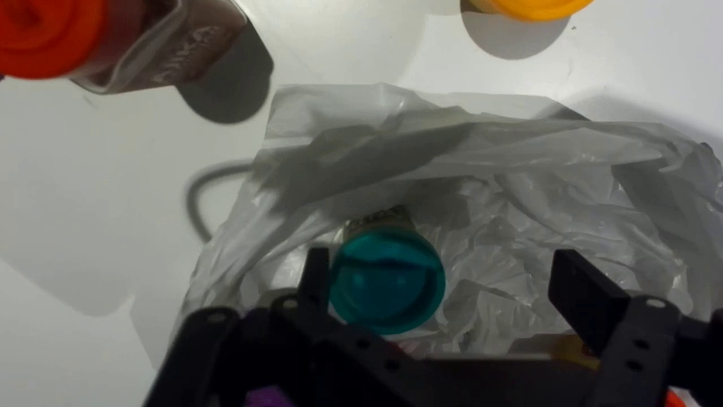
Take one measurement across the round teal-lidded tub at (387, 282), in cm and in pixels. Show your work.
Physical span ≈ 5.4 cm
Opposite edges: (363, 217), (403, 331)
Span in the image = √((403 - 363)² + (331 - 217)²) = 121 px
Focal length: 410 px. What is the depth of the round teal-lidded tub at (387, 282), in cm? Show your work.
Depth = focal length × physical span / span in the image = 410 × 5.4 / 121 = 18.3 cm
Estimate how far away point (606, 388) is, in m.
0.076
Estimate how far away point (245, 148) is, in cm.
21.4
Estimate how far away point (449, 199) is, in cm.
21.5
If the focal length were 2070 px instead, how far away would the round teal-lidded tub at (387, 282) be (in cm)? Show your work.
Depth = focal length × physical span / span in the image = 2070 × 5.4 / 121 = 92.4 cm
